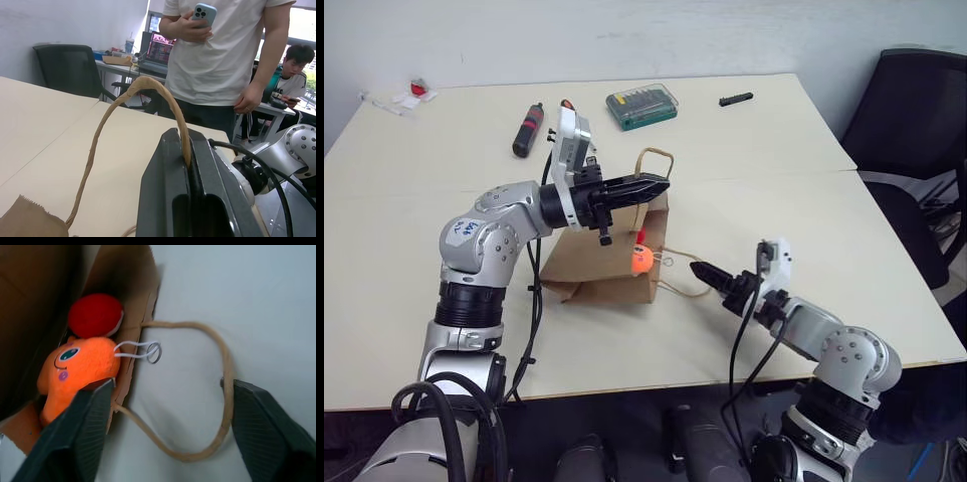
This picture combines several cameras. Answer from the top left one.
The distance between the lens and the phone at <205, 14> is 62.8 centimetres.
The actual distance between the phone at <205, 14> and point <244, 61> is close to 27.1 centimetres.
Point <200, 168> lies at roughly 6.4 centimetres from the camera.
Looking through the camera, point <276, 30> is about 69.5 centimetres away.
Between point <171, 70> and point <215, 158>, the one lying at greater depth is point <171, 70>.
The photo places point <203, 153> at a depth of 7.0 centimetres.
